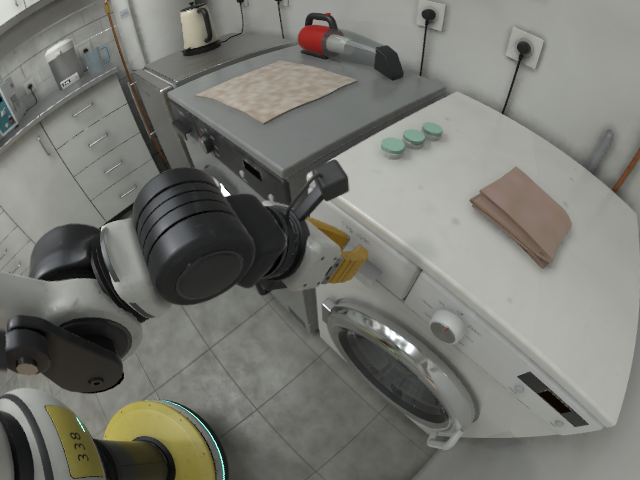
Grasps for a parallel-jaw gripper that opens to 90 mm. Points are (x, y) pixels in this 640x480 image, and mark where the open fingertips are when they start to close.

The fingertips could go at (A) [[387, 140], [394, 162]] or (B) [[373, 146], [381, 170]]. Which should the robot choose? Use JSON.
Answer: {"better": "A", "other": "slips"}

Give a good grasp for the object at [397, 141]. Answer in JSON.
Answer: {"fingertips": [[374, 148], [409, 155]]}

